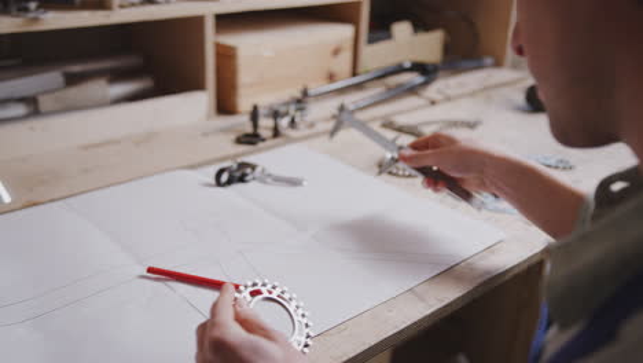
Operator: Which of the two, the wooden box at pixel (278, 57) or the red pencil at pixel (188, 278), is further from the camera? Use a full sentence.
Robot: Comparing the wooden box at pixel (278, 57) with the red pencil at pixel (188, 278), the object at greater depth is the wooden box.
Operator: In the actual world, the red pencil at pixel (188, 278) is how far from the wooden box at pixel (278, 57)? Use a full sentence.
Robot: The 3D distance between the red pencil at pixel (188, 278) and the wooden box at pixel (278, 57) comes to 0.63m.
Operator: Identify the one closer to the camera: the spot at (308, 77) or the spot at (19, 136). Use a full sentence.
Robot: Of the spot at (19, 136) and the spot at (308, 77), the one nearer the lens is the spot at (19, 136).
